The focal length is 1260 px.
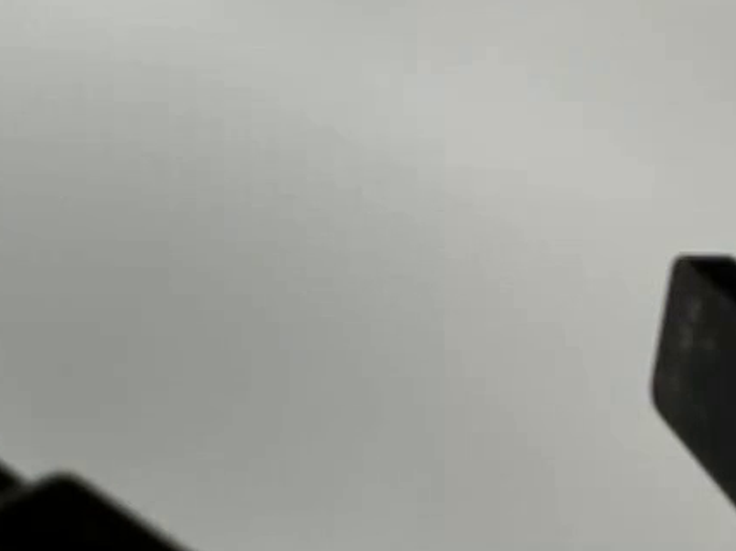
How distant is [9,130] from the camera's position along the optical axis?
41.1 cm

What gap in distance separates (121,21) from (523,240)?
0.509 ft

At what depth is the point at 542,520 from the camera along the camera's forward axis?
0.47 meters

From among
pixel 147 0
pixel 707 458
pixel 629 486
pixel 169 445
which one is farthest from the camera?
pixel 629 486

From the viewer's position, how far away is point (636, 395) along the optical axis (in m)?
0.47

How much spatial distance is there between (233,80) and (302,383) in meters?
0.11

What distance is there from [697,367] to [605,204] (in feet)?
0.95

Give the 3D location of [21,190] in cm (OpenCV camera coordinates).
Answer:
(-11.6, -2.8, 41.6)

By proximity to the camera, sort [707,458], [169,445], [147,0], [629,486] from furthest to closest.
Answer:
[629,486] → [169,445] → [147,0] → [707,458]

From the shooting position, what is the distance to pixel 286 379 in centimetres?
44.5

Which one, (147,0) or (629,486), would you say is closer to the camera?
(147,0)

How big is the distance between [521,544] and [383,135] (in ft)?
0.50

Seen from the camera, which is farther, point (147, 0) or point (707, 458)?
point (147, 0)

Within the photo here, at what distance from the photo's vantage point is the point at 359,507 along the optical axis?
1.504 ft

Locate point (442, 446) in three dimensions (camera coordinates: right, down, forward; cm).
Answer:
(2.3, 5.8, 46.0)

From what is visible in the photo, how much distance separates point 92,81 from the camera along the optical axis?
413 millimetres

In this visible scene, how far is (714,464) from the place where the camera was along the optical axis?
0.17 meters

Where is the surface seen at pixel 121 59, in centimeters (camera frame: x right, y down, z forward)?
(-8.1, -7.2, 41.4)

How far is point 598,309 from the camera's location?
461 millimetres

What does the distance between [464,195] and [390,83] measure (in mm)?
46

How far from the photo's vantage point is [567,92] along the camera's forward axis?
0.44m

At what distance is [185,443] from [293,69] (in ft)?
0.44

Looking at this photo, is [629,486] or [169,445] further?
[629,486]
